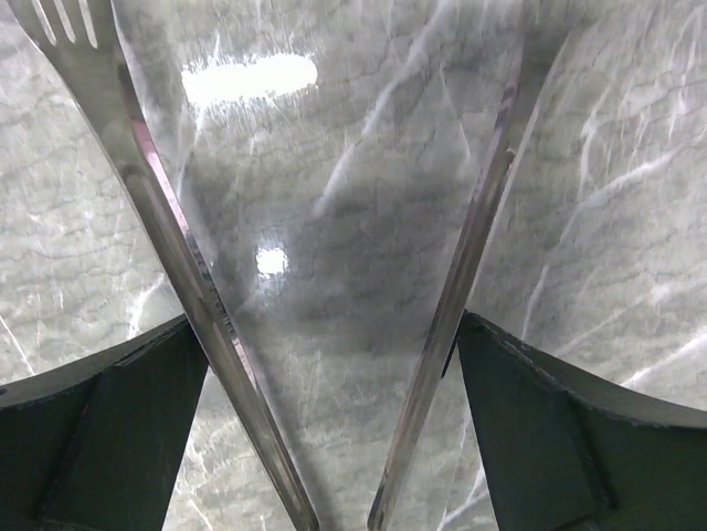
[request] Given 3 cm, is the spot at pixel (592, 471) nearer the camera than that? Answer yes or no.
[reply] No.
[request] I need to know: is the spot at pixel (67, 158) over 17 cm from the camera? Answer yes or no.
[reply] No.
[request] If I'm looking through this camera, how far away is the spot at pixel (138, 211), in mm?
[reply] About 133 mm from the camera.
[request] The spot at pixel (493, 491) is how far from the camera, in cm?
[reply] About 11.2 cm.
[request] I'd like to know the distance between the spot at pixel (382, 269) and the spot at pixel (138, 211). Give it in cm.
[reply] Roughly 7.9 cm.
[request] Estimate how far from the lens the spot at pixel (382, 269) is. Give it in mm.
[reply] Somewhere near 146 mm.
